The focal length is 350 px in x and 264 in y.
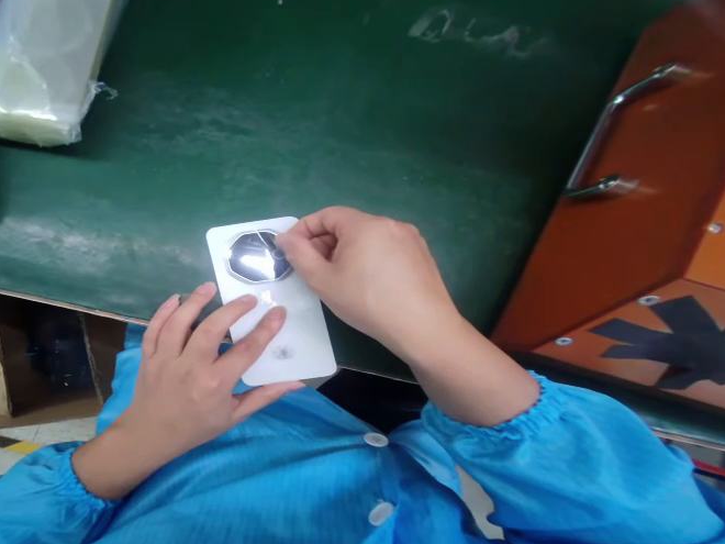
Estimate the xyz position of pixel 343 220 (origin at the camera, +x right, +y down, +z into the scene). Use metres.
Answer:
(-0.013, -0.043, 0.248)

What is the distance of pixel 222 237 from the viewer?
0.865 ft

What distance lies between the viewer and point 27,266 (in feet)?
0.660

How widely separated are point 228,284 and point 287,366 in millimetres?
97

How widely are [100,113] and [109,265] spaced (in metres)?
0.162

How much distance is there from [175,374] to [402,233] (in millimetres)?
185

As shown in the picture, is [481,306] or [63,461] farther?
[481,306]

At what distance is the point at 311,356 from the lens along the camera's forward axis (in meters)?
0.277

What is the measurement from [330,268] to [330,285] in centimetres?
1.5

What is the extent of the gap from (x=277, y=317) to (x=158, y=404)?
0.400 ft

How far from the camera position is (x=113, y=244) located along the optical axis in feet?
0.756

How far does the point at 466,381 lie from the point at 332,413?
175 mm

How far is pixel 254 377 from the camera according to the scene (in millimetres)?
257

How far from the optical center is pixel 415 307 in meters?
0.226

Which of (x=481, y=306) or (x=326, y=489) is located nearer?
(x=326, y=489)

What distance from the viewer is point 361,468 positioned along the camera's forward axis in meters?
0.275

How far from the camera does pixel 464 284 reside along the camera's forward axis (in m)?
0.333

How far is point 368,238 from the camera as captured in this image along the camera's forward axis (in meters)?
0.228

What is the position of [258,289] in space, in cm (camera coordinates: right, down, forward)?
(-7.4, 1.5, 27.0)

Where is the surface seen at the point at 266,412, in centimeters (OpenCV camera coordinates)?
(-8.1, 17.8, 31.8)
